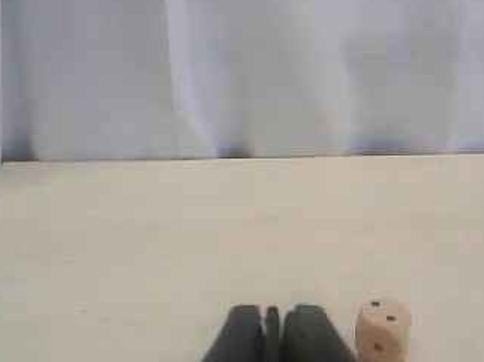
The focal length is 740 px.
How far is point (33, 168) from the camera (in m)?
0.683
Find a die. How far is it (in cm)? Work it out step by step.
Position in the image: (382, 331)
Edges: (355, 327), (408, 336)
Span in the image = sqrt((408 - 355)^2 + (336 - 327)^2) = 54 px
True span: about 3.1 cm
Depth = focal length * true span / span in the image = 740 * 3.1 / 54 = 42.5 cm
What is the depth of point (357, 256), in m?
0.542
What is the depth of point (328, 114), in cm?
67.8
